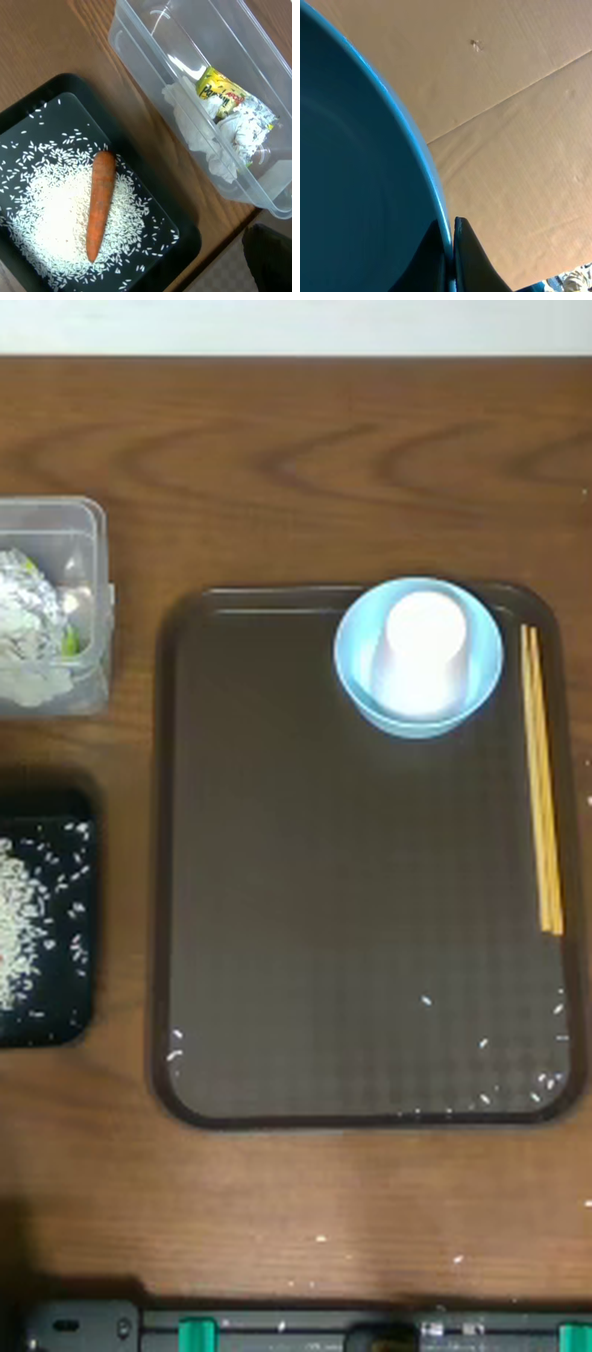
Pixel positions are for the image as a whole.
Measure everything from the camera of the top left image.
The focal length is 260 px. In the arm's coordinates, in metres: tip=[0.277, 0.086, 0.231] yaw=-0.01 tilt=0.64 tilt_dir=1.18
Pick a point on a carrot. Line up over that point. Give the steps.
Carrot: at (99, 202)
Spot straight below the gripper: (64, 198)
Gap right in the image ≈ 0.038 m
Gap up in the image ≈ -0.005 m
Image right, in the arm's axes = (cos(yaw), sin(yaw)) = (cos(-0.01), sin(-0.01)) = (1.000, -0.010)
Image up, in the arm's axes = (-sin(yaw), cos(yaw)) = (0.010, 1.000)
Move = gap right * image right + gap up * image up = 0.038 * (1.000, -0.010) + (-0.005) * (0.010, 1.000) = (0.038, -0.005) m
Target = tip + move = (0.277, 0.086) + (0.038, -0.005) = (0.315, 0.081) m
Distance to move = sqrt(0.038^2 + (-0.005)^2) = 0.038 m
Already lined up (within 0.02 m)? 0.038 >= 0.02, so no
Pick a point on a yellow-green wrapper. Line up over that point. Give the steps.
Yellow-green wrapper: at (226, 96)
Spot straight below the gripper: (64, 198)
Gap right in the image ≈ 0.203 m
Gap up in the image ≈ 0.133 m
Image right, in the arm's axes = (cos(yaw), sin(yaw)) = (cos(-0.01), sin(-0.01)) = (1.000, -0.010)
Image up, in the arm's axes = (-sin(yaw), cos(yaw)) = (0.010, 1.000)
Move = gap right * image right + gap up * image up = 0.203 * (1.000, -0.010) + 0.133 * (0.010, 1.000) = (0.204, 0.131) m
Target = tip + move = (0.277, 0.086) + (0.204, 0.131) = (0.481, 0.217) m
Distance to move = sqrt(0.204^2 + 0.131^2) = 0.242 m
Already lined up (within 0.02 m)? 0.242 >= 0.02, so no
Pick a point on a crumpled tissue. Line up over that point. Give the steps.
Crumpled tissue: at (197, 133)
Spot straight below the gripper: (64, 198)
Gap right in the image ≈ 0.150 m
Gap up in the image ≈ 0.079 m
Image right, in the arm's axes = (cos(yaw), sin(yaw)) = (cos(-0.01), sin(-0.01)) = (1.000, -0.010)
Image up, in the arm's axes = (-sin(yaw), cos(yaw)) = (0.010, 1.000)
Move = gap right * image right + gap up * image up = 0.150 * (1.000, -0.010) + 0.079 * (0.010, 1.000) = (0.151, 0.077) m
Target = tip + move = (0.277, 0.086) + (0.151, 0.077) = (0.428, 0.163) m
Distance to move = sqrt(0.151^2 + 0.077^2) = 0.169 m
Already lined up (within 0.02 m)? 0.169 >= 0.02, so no
